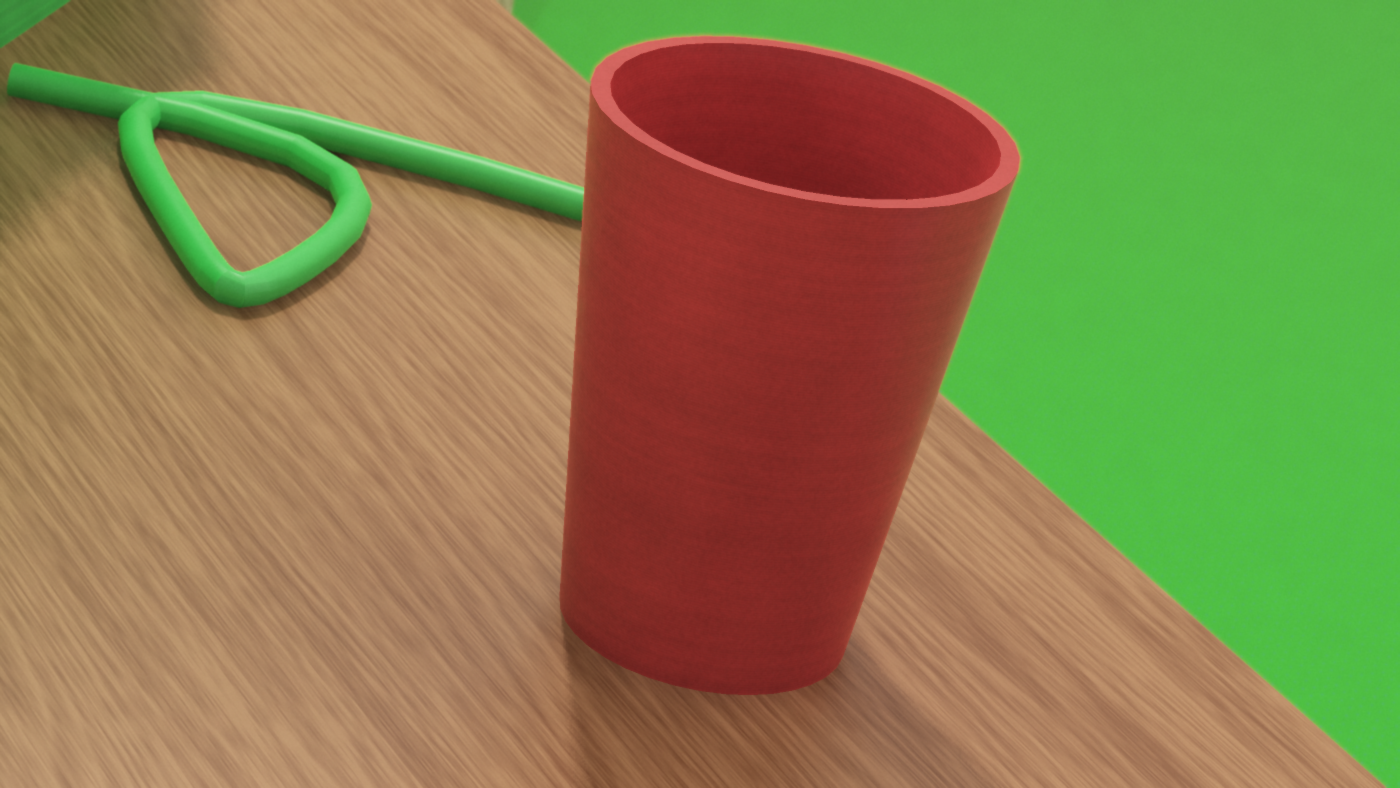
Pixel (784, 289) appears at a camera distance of 612 millimeters.
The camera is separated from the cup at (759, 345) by 617 millimeters.
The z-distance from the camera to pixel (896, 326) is 621 millimeters.
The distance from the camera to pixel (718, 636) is 644 millimeters.
